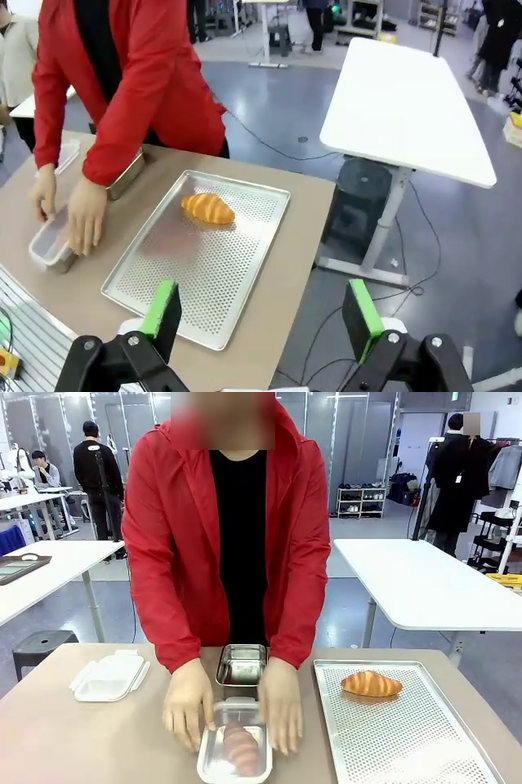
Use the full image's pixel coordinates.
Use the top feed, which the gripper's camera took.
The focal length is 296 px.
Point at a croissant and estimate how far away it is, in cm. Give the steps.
Position in the image: (207, 208)
Edges: (206, 224), (209, 193)
Span in the image = √((209 − 206)² + (224 − 193)²) = 31 px
Actual span ≈ 7.2 cm
Distance = focal length × actual span / span in the image = 296 × 7.2 / 31 = 68.7 cm
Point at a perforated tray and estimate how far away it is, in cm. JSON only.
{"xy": [196, 277], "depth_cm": 59.0}
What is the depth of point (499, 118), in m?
2.52
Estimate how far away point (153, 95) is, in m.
0.57
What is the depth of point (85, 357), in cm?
7.6
